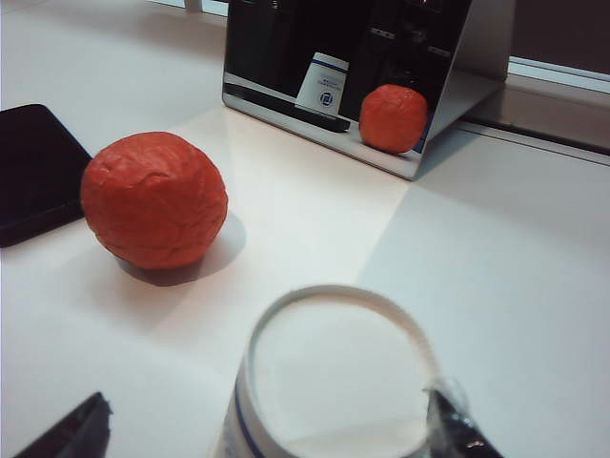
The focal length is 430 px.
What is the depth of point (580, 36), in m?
0.425
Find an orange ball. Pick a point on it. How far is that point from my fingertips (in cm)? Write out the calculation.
Where the fingertips would meet: pixel (269, 396), depth ≈ 9.6 cm
Orange ball: pixel (154, 199), depth ≈ 20.8 cm
Ahead = object depth - fingertip depth = 20.8 - 9.6 = 11.2 cm
Right of the fingertips ≈ -6.6 cm
Down from the fingertips ≈ -5.1 cm
Distance = sqrt(ahead^2 + right^2 + down^2) = sqrt(11.2^2 + (-6.6)^2 + (-5.1)^2) = 14.0 cm
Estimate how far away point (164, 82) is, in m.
0.431
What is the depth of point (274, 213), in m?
0.293
